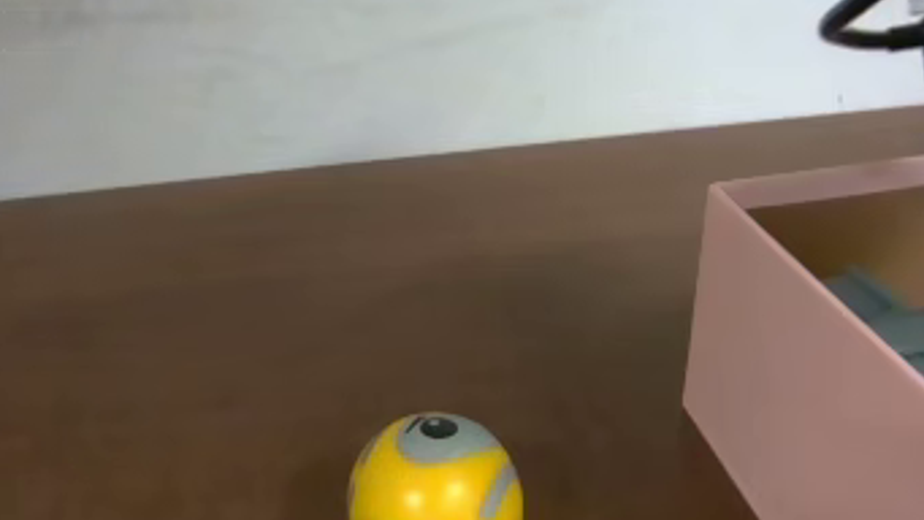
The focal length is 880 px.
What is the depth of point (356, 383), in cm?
40.6
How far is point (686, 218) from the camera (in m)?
0.511
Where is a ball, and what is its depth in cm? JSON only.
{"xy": [434, 488], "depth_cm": 27.0}
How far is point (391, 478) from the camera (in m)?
0.276
